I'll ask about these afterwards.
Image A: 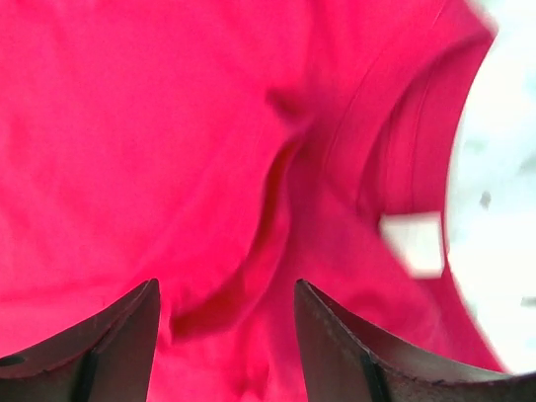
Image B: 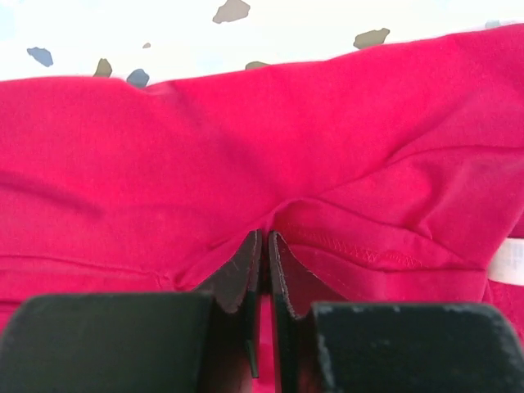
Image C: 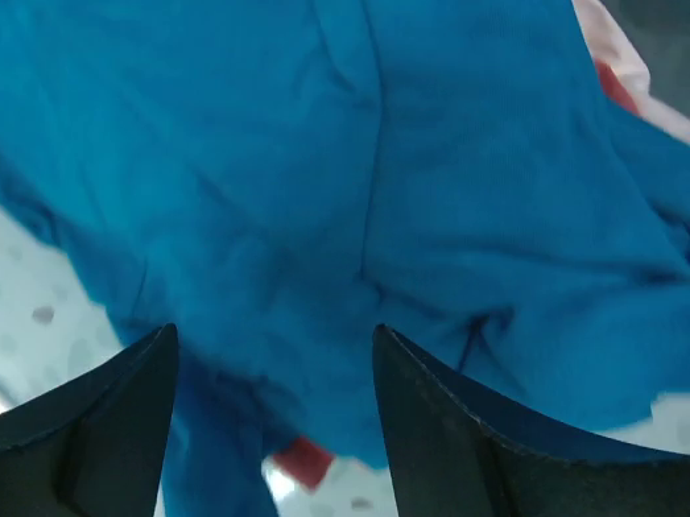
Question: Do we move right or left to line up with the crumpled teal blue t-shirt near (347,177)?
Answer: Right.

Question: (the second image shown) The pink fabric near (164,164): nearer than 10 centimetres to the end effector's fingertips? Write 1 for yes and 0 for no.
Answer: 1

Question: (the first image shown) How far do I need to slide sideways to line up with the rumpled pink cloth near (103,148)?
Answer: Best guess: 7.4 centimetres left.

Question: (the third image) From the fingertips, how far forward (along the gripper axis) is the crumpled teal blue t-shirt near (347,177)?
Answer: Looks like 4.3 centimetres.

